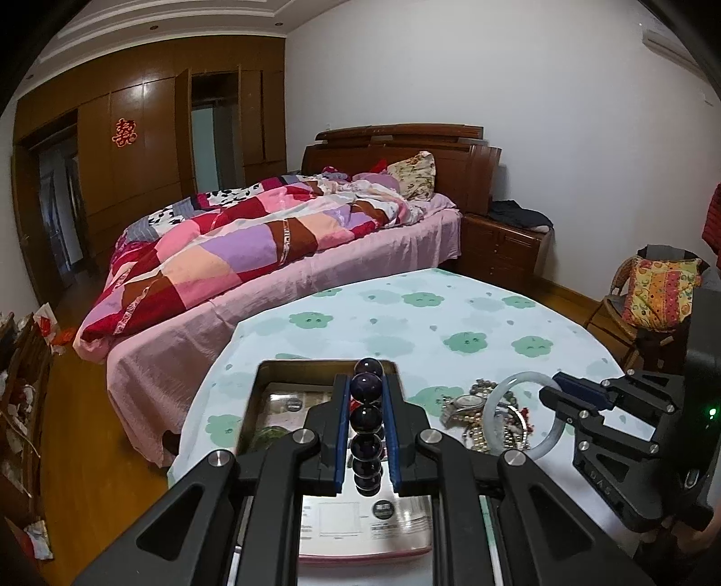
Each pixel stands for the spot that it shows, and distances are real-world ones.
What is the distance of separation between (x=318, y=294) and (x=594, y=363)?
477 mm

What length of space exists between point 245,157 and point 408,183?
223.0cm

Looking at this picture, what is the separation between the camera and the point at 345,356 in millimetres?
360

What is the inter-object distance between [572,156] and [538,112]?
1.193 ft

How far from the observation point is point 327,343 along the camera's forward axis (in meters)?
0.38

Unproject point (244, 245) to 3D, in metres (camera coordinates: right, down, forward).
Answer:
(-0.407, -0.221, 0.867)

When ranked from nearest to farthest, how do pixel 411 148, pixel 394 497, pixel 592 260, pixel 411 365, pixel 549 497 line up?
pixel 549 497, pixel 394 497, pixel 411 365, pixel 592 260, pixel 411 148

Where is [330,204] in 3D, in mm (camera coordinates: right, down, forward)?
(-161, -524, 1297)

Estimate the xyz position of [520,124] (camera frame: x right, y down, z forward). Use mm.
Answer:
(1055, -1251, 1327)

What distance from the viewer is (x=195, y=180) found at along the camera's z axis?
2.35 metres

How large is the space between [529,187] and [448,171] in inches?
23.00

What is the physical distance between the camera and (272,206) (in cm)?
118.6

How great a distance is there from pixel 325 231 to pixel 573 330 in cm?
96.1

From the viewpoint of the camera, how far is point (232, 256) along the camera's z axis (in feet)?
2.72

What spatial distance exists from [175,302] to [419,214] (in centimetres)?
126.6

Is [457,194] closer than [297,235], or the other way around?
[297,235]

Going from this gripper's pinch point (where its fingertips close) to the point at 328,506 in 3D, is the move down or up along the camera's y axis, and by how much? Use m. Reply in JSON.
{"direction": "down", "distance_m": 0.129}

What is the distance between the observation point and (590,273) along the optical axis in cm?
140.7

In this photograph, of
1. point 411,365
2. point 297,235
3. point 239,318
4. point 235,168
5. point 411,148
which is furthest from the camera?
point 235,168

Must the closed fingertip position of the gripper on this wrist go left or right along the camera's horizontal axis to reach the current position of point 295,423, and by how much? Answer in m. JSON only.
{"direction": "left", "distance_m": 0.070}

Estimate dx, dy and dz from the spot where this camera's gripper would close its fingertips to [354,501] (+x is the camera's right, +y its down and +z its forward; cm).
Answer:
(-0.7, 12.6, 6.5)

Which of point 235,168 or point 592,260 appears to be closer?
point 592,260

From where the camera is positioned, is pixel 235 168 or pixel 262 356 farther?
pixel 235 168

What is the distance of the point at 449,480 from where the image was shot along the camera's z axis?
0.197ft

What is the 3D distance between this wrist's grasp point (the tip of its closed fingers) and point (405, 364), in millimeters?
226

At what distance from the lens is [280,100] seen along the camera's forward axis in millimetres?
2707

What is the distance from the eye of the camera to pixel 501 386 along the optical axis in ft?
0.63
